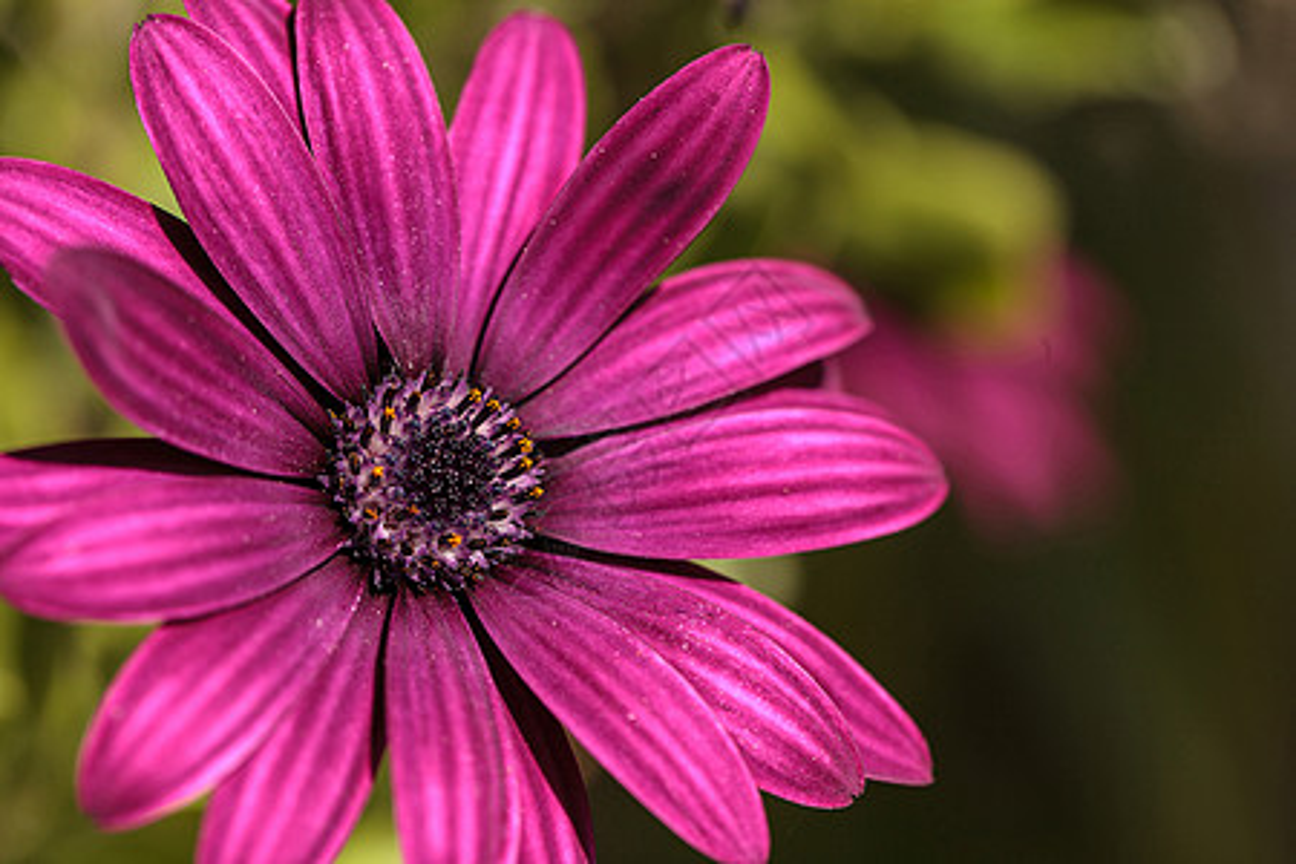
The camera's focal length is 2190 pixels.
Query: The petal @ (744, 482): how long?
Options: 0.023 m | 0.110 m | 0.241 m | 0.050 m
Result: 0.023 m
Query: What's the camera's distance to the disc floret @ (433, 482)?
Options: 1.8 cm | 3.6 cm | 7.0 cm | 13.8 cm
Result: 13.8 cm
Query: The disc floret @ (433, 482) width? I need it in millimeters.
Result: 13 mm
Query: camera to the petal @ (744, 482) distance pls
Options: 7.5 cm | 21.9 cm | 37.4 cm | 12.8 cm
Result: 12.8 cm
